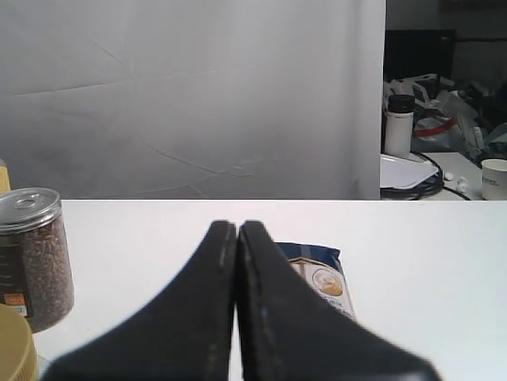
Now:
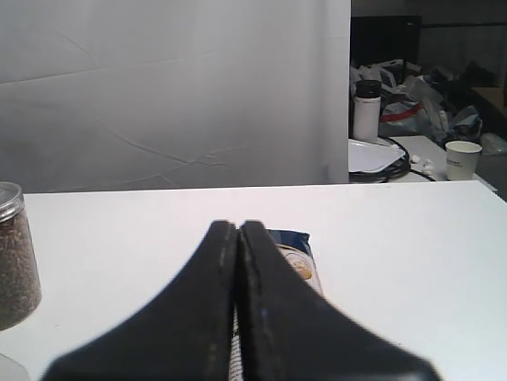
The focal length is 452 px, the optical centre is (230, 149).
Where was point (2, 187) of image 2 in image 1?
[41, 193]
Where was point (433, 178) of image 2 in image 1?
[467, 197]
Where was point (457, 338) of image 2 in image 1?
[493, 363]
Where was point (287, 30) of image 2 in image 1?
[319, 44]
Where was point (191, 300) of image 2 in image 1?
on the gripper
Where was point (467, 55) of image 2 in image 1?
[503, 71]
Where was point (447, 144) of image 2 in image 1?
[483, 162]
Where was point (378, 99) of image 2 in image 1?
[411, 114]
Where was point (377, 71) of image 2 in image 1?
[410, 85]
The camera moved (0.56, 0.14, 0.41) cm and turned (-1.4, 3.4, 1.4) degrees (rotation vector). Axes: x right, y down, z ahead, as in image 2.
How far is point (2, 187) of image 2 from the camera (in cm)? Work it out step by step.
Match in image 1: (41, 193)
Lens distortion: small
Without the rotation = (41, 193) rotated by (1.4, -3.4, -1.4) degrees = (10, 188)
Shift in x = 10 - 2 = 8 px, too small to triangulate
Depth by eye ≈ 44.7 cm
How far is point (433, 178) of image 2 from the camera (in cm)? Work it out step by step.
Match in image 1: (467, 197)
Lens distortion: small
Without the rotation = (467, 197) rotated by (1.4, -3.4, -1.4) degrees = (434, 179)
Shift in x = 434 - 433 = 1 px, too small to triangulate
Depth by eye ≈ 112.0 cm
